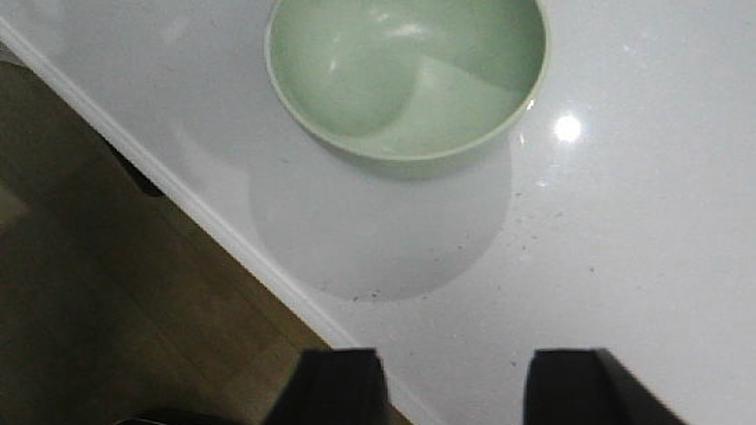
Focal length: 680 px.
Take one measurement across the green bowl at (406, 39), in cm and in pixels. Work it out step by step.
True size ≈ 12.7 cm
Opposite edges: (266, 45), (545, 45)
Apparent size = 545 − 266 = 279 px
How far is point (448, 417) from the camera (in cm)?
30.9
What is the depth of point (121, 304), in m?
1.159
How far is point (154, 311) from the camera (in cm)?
115.3
